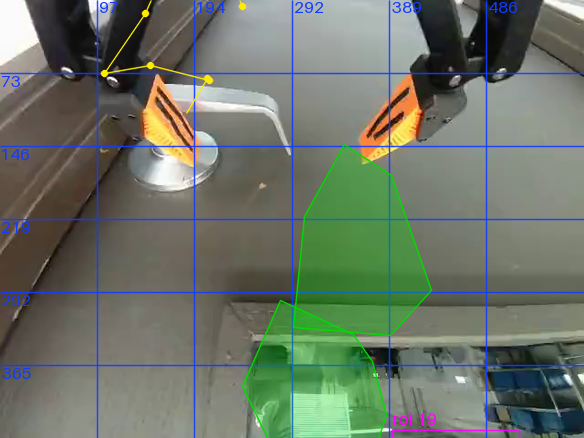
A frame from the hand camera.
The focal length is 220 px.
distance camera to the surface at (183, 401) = 12cm
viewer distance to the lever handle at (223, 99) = 18cm
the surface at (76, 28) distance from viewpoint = 9cm
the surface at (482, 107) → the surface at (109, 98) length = 47cm
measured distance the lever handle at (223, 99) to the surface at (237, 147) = 7cm
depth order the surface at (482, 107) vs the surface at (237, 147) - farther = The surface at (482, 107)
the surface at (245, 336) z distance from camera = 13cm
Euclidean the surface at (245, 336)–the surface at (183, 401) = 5cm
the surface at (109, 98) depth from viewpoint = 10cm
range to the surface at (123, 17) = 8cm
